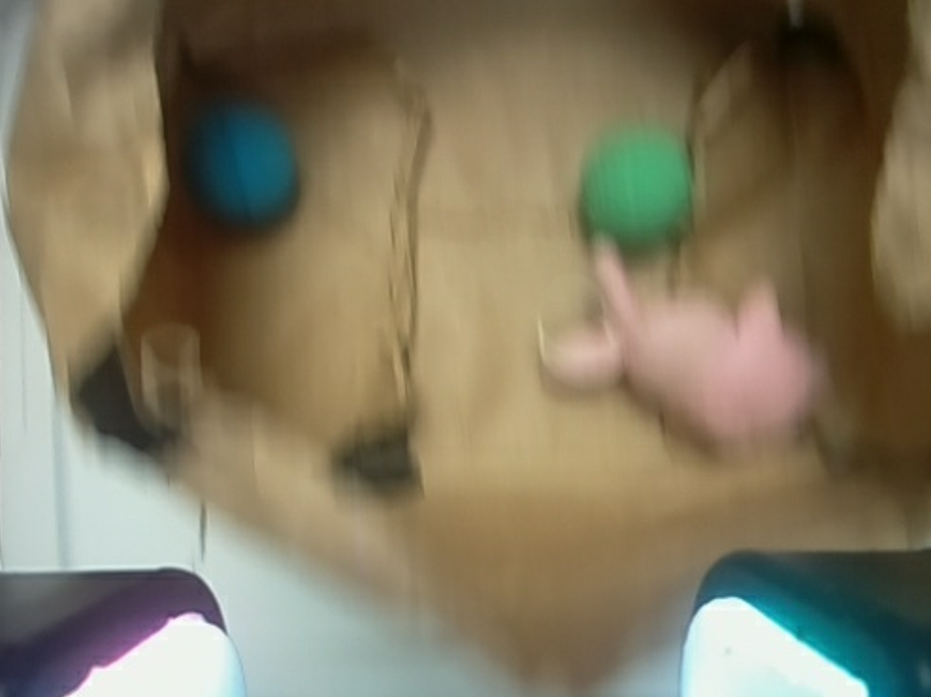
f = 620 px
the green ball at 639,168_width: 3.8 centimetres
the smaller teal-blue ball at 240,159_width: 3.9 centimetres
